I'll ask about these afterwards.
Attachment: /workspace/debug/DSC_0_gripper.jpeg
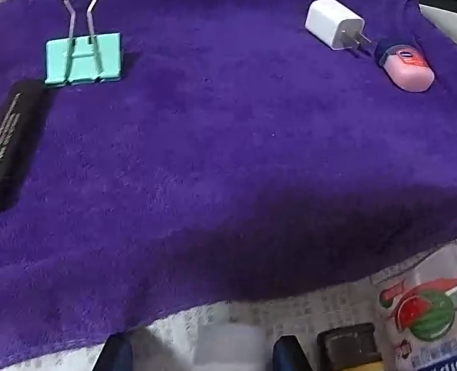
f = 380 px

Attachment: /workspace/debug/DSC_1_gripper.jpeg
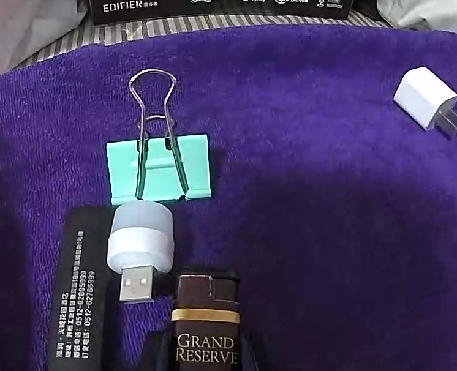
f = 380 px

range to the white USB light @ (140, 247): 11.9 cm
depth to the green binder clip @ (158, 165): 14.9 cm
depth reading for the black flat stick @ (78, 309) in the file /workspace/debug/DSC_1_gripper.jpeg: 11.3 cm
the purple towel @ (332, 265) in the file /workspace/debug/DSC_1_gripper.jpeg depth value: 14.3 cm
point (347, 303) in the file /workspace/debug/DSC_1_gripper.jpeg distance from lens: 13.4 cm
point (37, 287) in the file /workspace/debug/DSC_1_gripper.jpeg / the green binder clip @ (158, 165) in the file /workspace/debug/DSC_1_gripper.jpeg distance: 6.8 cm
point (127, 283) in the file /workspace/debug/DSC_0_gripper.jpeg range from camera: 10.0 cm
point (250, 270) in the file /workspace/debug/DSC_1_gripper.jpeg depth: 13.9 cm
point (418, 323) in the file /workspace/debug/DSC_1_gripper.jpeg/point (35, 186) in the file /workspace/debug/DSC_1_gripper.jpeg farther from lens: Point (35, 186) in the file /workspace/debug/DSC_1_gripper.jpeg
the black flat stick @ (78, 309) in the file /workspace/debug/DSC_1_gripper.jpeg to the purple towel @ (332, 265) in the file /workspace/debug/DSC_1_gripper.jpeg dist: 9.7 cm
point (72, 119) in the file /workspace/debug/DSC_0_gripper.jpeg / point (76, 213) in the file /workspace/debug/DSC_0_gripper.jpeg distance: 5.8 cm
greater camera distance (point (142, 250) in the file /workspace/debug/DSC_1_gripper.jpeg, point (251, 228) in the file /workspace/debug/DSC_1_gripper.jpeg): Point (251, 228) in the file /workspace/debug/DSC_1_gripper.jpeg
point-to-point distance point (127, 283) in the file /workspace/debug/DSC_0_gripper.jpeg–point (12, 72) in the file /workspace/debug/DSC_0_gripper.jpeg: 16.9 cm
